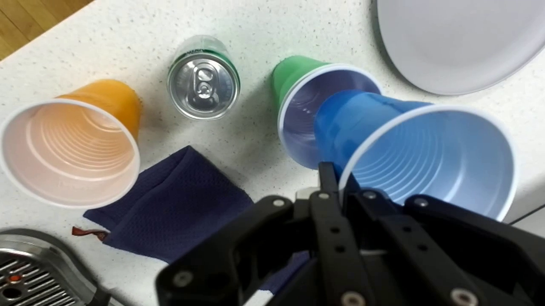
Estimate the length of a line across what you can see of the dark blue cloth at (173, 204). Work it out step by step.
Real span: about 17.1 cm
Edge pixels: (114, 247), (220, 172)
Span in the image = sqrt((220 - 114)^2 + (247 - 172)^2) = 130 px
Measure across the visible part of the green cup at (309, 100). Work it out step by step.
Real span: about 7.3 cm
Edge pixels: (279, 137), (342, 63)
Span in the image = sqrt((342 - 279)^2 + (137 - 63)^2) = 97 px
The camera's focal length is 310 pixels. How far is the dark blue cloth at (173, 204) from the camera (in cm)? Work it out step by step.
Depth = focal length * real span / span in the image = 310 * 17.1 / 130 = 40.8 cm
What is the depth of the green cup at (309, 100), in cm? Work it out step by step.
Depth = focal length * real span / span in the image = 310 * 7.3 / 97 = 23.3 cm
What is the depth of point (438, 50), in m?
0.369
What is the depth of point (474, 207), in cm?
17.4
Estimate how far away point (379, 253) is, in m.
0.098
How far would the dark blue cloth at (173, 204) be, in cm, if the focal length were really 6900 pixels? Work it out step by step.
Depth = focal length * real span / span in the image = 6900 * 17.1 / 130 = 907.6 cm
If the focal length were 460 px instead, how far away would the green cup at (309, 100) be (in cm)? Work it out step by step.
Depth = focal length * real span / span in the image = 460 * 7.3 / 97 = 34.6 cm
